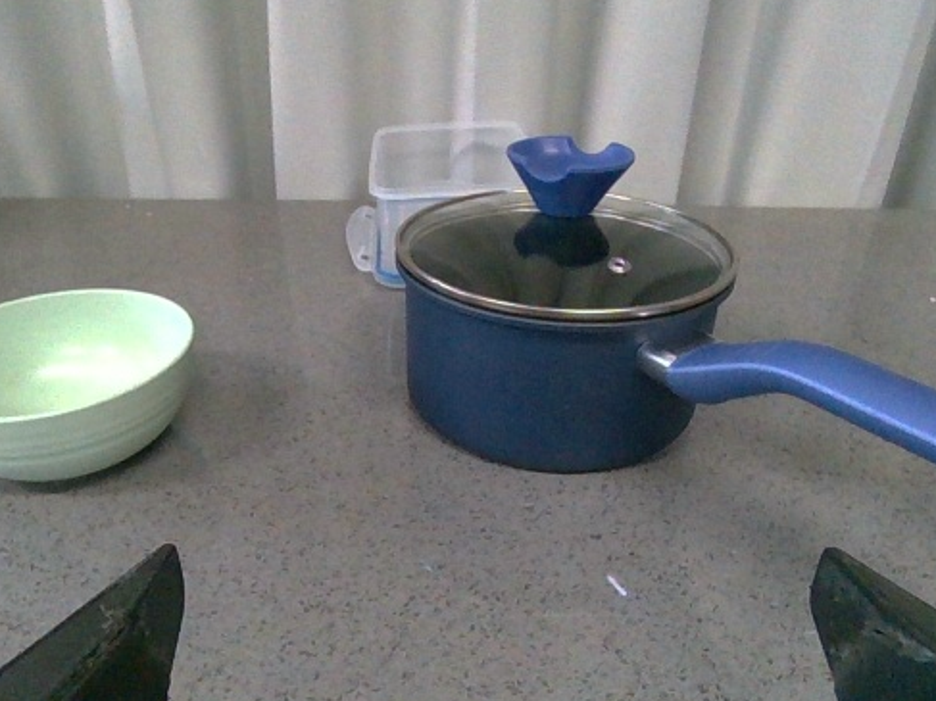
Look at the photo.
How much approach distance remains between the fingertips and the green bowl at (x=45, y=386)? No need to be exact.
Around 28 cm.
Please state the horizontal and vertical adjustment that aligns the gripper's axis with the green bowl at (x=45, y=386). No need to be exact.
21 cm to the left, then 13 cm down.
